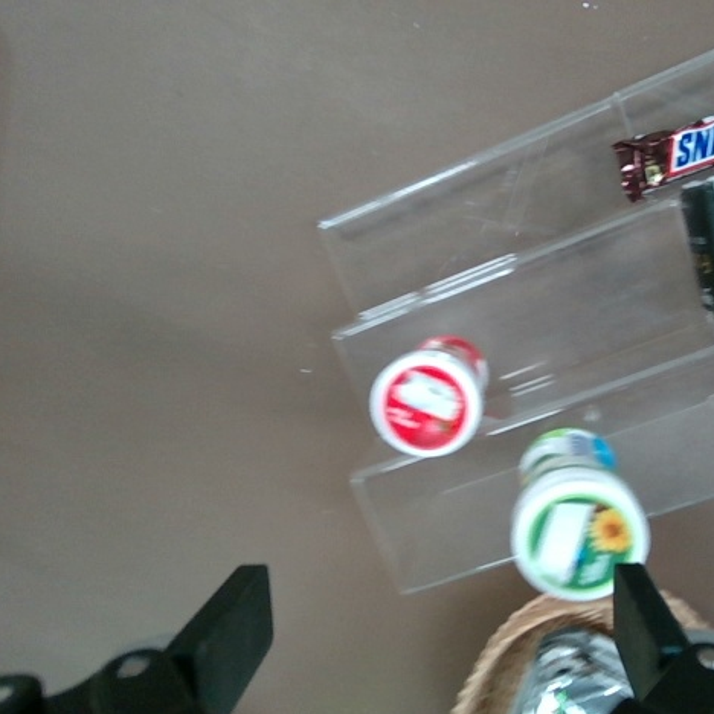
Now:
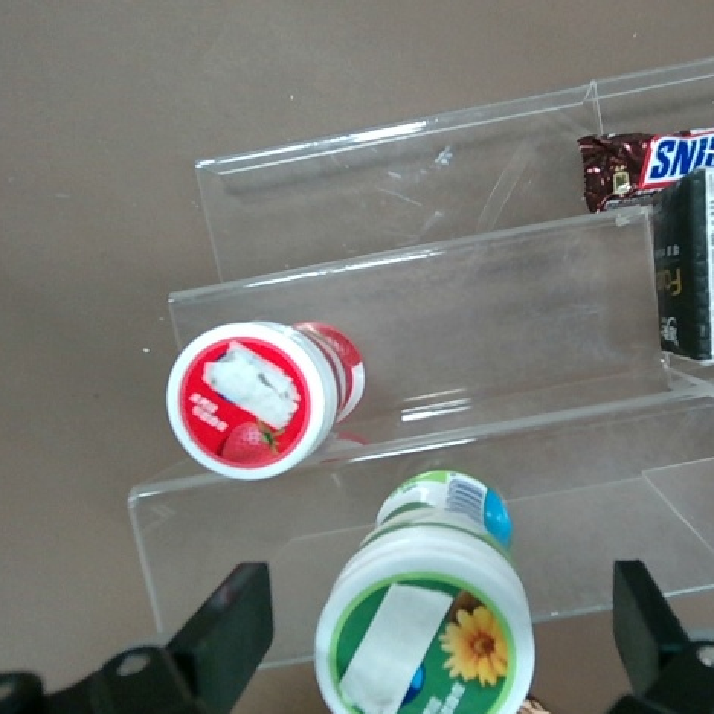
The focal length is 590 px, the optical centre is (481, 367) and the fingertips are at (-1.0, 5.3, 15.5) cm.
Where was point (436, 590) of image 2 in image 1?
[579, 503]
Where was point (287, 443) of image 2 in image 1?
[457, 429]
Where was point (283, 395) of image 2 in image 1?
[447, 399]
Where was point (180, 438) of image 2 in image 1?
[387, 438]
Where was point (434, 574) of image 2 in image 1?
[576, 495]
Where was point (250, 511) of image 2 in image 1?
[435, 474]
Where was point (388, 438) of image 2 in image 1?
[515, 411]
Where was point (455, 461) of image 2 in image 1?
[566, 419]
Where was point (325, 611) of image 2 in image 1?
[514, 526]
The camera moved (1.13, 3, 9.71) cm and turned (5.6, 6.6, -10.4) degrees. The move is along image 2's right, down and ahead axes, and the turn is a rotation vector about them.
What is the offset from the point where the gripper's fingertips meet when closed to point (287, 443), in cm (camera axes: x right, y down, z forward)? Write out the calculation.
Match in image 1: (457, 429)
Lens distortion: small
With the camera's turn undone = (457, 429) rotated by (-5.6, -6.6, 10.4) degrees = (371, 477)
Parallax in x = 371 - 287 = 84 px
Pixels from centre = 371 - 481 = -110 px
Depth = (focal length * move right - pixels from centre * move ahead) / parallax = (590 * 1.13 - (-110) * 9.71) / 84 = (666.7 - (-1068.1)) / 84 = 1734.8 / 84 = 20.7 cm
Right of the camera = (x - centre x) * depth / focal length = (287 - 481) * 20.7 / 590 = -6.8 cm
Down from the camera = (y - centre y) * depth / focal length = (443 - 367) * 20.7 / 590 = 2.7 cm
Offset = (right, down, depth) - fingertips = (-6.8, 2.7, 20.7) - (-1.0, 5.3, 15.5) = (-5.8, -2.6, 5.2) cm
Would the fingertips close on that exact spot? no
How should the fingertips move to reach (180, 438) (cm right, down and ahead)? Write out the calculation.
Match in image 1: (387, 438)
Lens distortion: small
With the camera's turn undone = (387, 438) rotated by (-5.6, -6.6, 10.4) degrees = (297, 474)
Parallax in x = 297 - 180 = 117 px
Pixels from centre = 297 - 481 = -184 px
Depth = (focal length * move right - pixels from centre * move ahead) / parallax = (590 * 1.13 - (-184) * 9.71) / 117 = (666.7 - (-1786.64)) / 117 = 2453.34 / 117 = 21.0 cm
Right of the camera = (x - centre x) * depth / focal length = (180 - 481) * 21.0 / 590 = -10.7 cm
Down from the camera = (y - centre y) * depth / focal length = (438 - 367) * 21.0 / 590 = 2.5 cm
Offset = (right, down, depth) - fingertips = (-10.7, 2.5, 21.0) - (-1.0, 5.3, 15.5) = (-9.7, -2.8, 5.5) cm
Would the fingertips close on that exact spot? no
